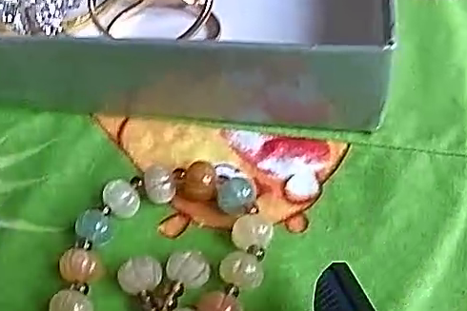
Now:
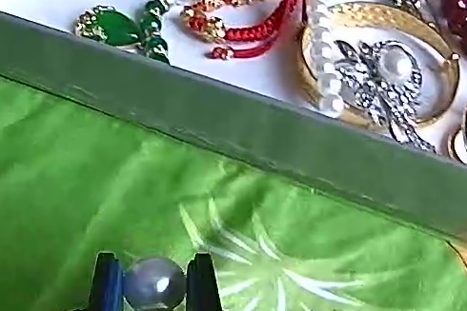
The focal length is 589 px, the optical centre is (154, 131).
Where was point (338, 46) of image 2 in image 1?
out of view
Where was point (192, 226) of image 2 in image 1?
out of view
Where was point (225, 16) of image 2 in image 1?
out of view
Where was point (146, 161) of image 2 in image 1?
out of view
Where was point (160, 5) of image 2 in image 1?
out of view
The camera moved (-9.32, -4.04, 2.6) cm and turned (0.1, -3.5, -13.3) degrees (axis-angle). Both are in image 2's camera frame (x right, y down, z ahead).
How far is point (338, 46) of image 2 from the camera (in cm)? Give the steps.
Match in image 1: out of view, so can't triangulate
Depth by eye ≈ 19.4 cm
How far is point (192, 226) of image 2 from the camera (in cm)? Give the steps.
Match in image 1: out of view, so can't triangulate
Depth by eye ≈ 16.4 cm
